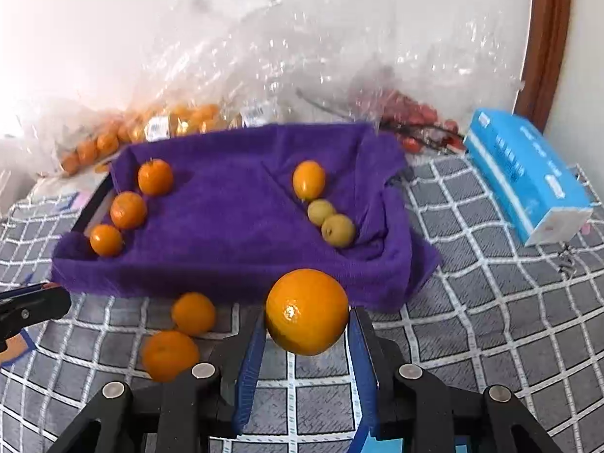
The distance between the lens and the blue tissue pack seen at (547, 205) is 0.195 m.
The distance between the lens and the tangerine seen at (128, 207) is 0.268 m.
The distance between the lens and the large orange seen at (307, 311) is 0.106 m.
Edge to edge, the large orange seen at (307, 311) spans 0.031 m.
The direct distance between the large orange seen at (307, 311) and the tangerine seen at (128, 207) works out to 0.251 m.
